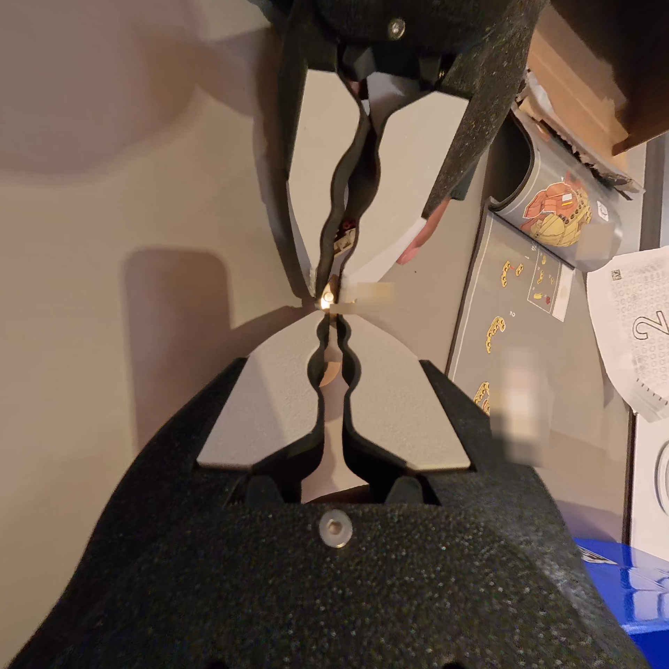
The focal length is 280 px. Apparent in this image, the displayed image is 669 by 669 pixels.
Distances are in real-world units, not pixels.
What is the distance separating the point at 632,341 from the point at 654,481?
0.156 meters

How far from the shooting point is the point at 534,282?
25.4 cm

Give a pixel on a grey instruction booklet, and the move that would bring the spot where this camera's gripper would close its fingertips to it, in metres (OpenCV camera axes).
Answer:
[525, 325], offset (0.168, 0.002, 0.103)

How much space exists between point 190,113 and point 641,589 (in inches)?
14.25

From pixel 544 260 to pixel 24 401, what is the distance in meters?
0.370

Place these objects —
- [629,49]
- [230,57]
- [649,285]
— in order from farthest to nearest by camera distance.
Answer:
[629,49]
[649,285]
[230,57]

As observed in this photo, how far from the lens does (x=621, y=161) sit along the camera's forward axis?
32.5 centimetres

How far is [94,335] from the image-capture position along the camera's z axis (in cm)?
13.3

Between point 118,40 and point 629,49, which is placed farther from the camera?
point 629,49

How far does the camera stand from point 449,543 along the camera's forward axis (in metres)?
0.048

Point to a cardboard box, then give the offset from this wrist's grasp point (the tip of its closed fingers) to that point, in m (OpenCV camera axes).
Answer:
[579,72], offset (0.269, -0.277, 0.164)

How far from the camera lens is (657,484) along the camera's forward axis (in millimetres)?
310

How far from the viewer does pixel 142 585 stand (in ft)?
0.140

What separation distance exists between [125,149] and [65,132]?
0.93 inches

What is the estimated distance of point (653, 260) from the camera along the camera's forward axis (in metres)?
0.312

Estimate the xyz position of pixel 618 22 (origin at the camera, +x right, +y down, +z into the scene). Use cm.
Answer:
(35.1, -38.5, 34.7)

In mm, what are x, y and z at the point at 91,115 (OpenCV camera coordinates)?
(-119, -107, 138)

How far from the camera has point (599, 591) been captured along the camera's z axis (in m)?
0.141

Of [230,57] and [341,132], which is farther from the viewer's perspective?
[230,57]
